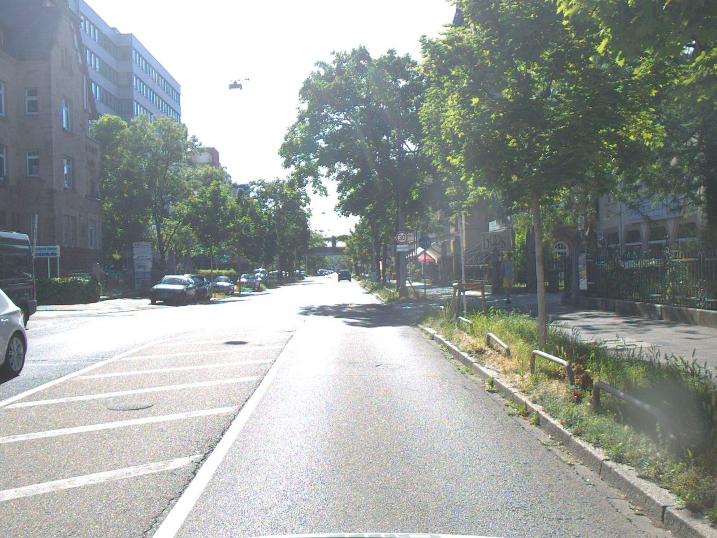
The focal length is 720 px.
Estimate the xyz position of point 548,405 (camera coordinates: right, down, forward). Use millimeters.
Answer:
(1932, 1324, 7402)

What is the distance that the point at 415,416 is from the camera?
7378 mm

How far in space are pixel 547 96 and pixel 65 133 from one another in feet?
135

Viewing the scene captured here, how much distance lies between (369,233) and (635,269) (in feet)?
145

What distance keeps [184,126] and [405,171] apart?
1304 inches

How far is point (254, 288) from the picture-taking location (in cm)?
6648

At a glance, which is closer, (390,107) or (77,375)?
(77,375)

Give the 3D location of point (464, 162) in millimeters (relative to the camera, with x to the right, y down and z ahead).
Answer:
(1606, -1529, 10933)

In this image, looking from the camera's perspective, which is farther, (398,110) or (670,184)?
(398,110)

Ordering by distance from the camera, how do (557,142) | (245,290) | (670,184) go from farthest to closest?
(245,290) > (670,184) > (557,142)

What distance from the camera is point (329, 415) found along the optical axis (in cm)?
733

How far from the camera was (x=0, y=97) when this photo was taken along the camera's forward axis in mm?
40702

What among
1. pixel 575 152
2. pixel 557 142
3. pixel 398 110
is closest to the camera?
pixel 575 152

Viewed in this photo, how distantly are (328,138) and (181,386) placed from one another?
27254 millimetres

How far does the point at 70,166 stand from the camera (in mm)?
46086

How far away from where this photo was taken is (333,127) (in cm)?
3802

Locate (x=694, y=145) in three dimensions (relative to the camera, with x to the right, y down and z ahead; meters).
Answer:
(8.94, -3.14, 19.41)

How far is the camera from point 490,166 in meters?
11.3

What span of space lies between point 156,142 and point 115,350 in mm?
55671

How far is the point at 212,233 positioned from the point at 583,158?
42043mm

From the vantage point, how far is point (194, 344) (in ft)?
46.1

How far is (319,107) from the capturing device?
3658 centimetres
